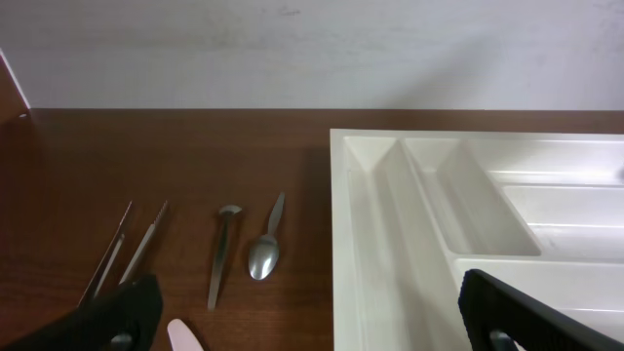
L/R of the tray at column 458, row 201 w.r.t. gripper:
right
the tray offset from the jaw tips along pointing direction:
26 cm
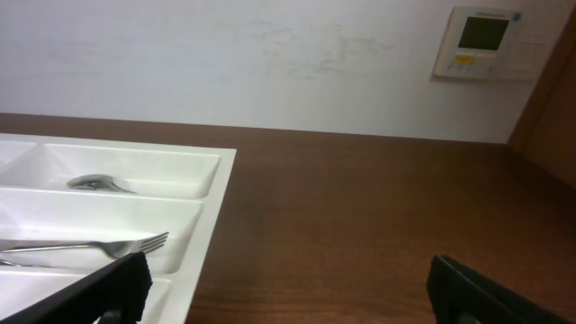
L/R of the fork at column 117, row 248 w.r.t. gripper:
left
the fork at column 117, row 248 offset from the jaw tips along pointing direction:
17 cm
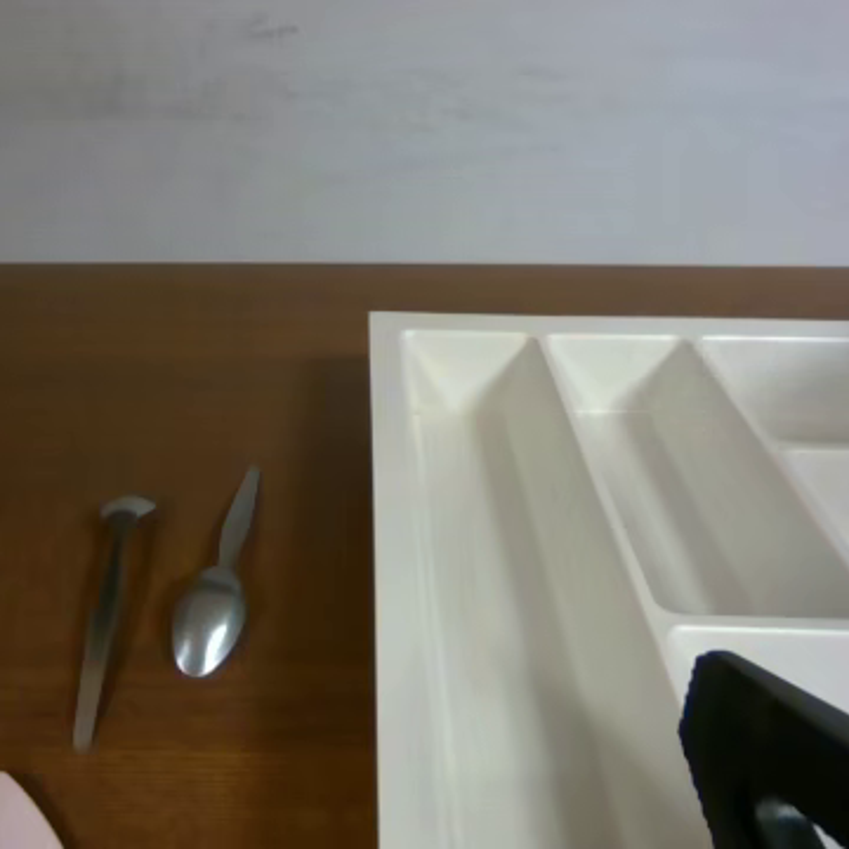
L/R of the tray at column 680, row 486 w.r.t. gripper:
right
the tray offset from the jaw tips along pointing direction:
26 cm
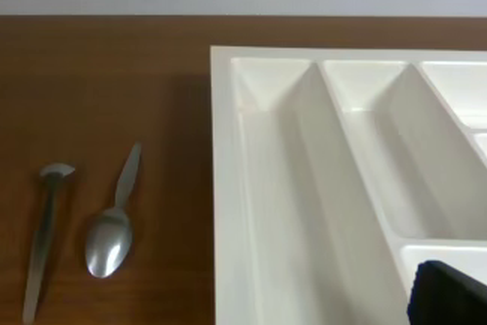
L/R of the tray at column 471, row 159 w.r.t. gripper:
right
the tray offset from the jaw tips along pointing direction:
21 cm
